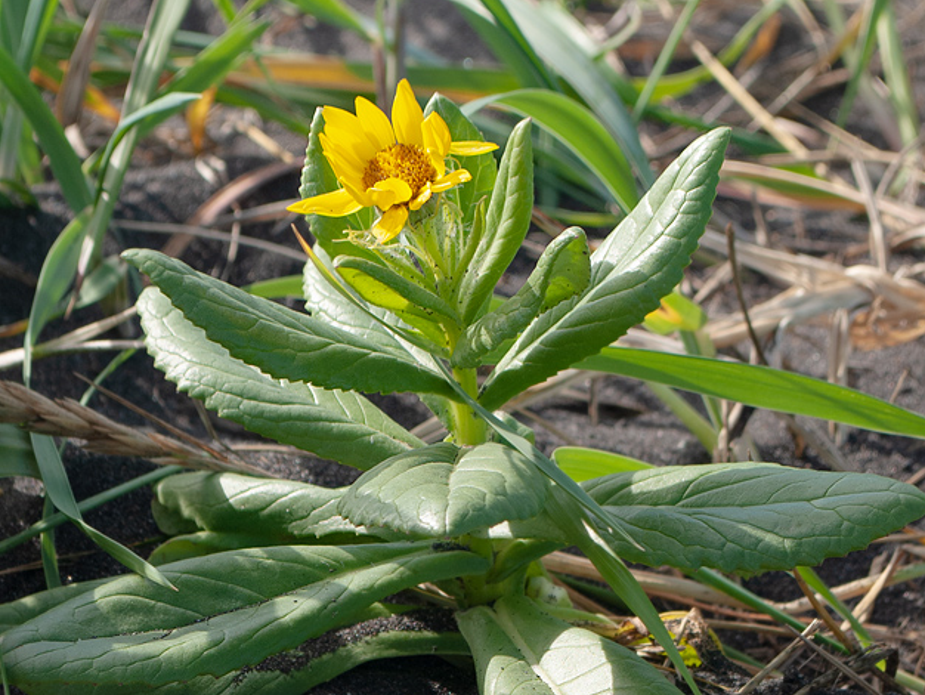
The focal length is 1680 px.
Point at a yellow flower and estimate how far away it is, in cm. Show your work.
Pixel: (387, 160)
Edge pixels: (290, 204), (495, 142)
Size in the image = √((495 - 290)² + (204 - 142)²) = 214 px
Actual size ≈ 4.6 cm
Distance from the camera = focal length · actual size / size in the image = 1680 · 4.6 / 214 = 36.1 cm
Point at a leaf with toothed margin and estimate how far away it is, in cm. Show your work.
Pixel: (290, 336)
Edge pixels: (124, 256), (455, 395)
Size in the image = √((455 - 124)² + (395 - 256)²) = 359 px
Actual size ≈ 7.8 cm
Distance from the camera = focal length · actual size / size in the image = 1680 · 7.8 / 359 = 36.5 cm
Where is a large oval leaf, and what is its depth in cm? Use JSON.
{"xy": [195, 627], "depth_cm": 36.9}
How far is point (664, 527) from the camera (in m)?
0.374
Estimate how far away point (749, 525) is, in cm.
36.7
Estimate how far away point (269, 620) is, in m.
0.367
